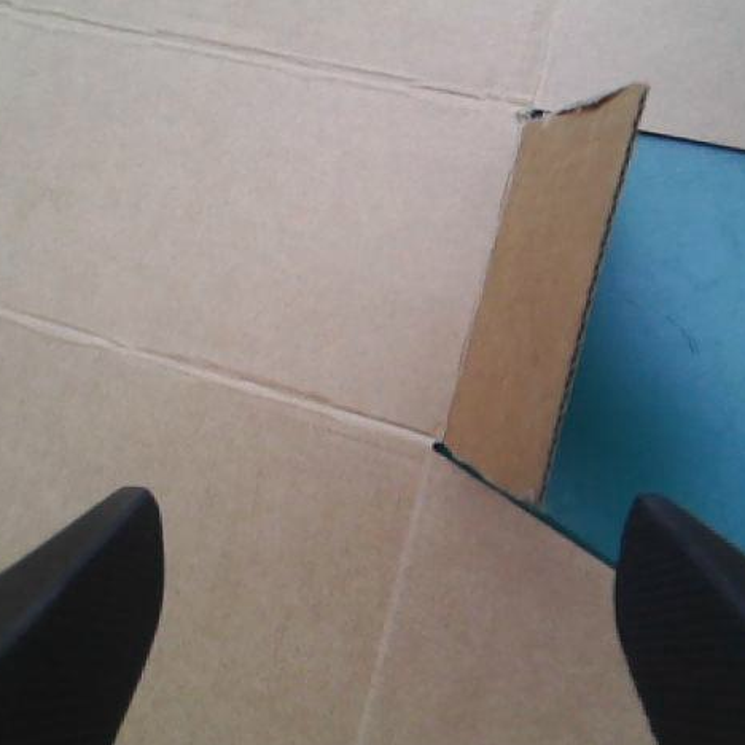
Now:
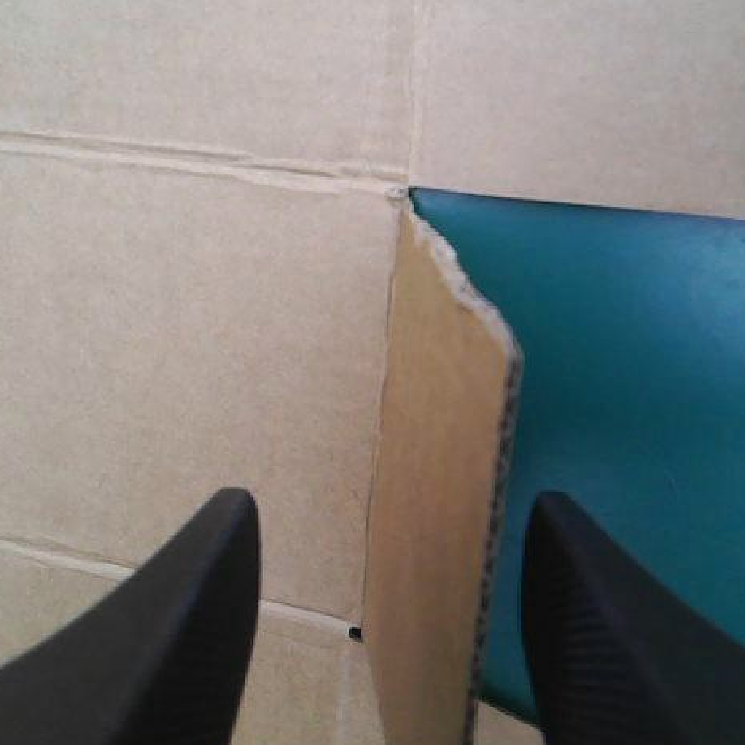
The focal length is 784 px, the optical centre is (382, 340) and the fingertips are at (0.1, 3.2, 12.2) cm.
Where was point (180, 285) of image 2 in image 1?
[350, 168]
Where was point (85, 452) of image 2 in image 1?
[249, 291]
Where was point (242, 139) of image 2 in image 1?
[418, 67]
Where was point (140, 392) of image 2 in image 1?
[302, 247]
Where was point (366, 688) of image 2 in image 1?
[440, 492]
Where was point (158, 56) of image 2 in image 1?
[368, 5]
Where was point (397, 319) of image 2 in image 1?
[515, 192]
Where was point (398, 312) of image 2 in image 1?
[517, 187]
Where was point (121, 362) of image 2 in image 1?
[293, 223]
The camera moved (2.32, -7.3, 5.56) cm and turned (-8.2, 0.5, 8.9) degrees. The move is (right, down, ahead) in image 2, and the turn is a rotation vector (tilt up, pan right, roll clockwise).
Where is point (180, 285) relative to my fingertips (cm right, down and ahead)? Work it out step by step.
In image 1: (350, 168)
Lens distortion: small
With the camera's turn undone = (350, 168) rotated by (8.2, -0.5, -8.9) degrees = (305, 54)
Disparity in y = 54 - 285 = -231 px
Pixels from centre = 54 - 340 = -286 px
Depth = (focal length × move down - pixels from centre × move ahead) / disparity = (784 × (-7.3) - (-286) × 5.56) / (-231) = (-5723.2 - (-1590.16)) / (-231) = -4133.04 / (-231) = 17.9 cm
Right of the camera = (x - centre x) × depth / focal length = (180 - 382) × 17.9 / 784 = -4.6 cm
Down from the camera = (y - centre y) × depth / focal length = (285 - 340) × 17.9 / 784 = -1.3 cm
From the fingertips = (right, down, depth) - fingertips = (-4.6, -1.3, 17.9) - (0.1, 3.2, 12.2) = (-4.7, -4.5, 5.7) cm
Would the fingertips close on that exact spot? no
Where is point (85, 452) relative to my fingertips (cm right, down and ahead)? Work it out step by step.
In image 1: (249, 291)
Lens distortion: small
With the camera's turn undone = (249, 291) rotated by (8.2, -0.5, -8.9) degrees = (225, 199)
Disparity in y = 199 - 452 = -253 px
Pixels from centre = 199 - 340 = -141 px
Depth = (focal length × move down - pixels from centre × move ahead) / disparity = (784 × (-7.3) - (-141) × 5.56) / (-253) = (-5723.2 - (-783.96)) / (-253) = -4939.24 / (-253) = 19.5 cm
Right of the camera = (x - centre x) × depth / focal length = (85 - 382) × 19.5 / 784 = -7.4 cm
Down from the camera = (y - centre y) × depth / focal length = (452 - 340) × 19.5 / 784 = 2.8 cm
From the fingertips = (right, down, depth) - fingertips = (-7.4, 2.8, 19.5) - (0.1, 3.2, 12.2) = (-7.5, -0.4, 7.3) cm
Would the fingertips close on that exact spot? no
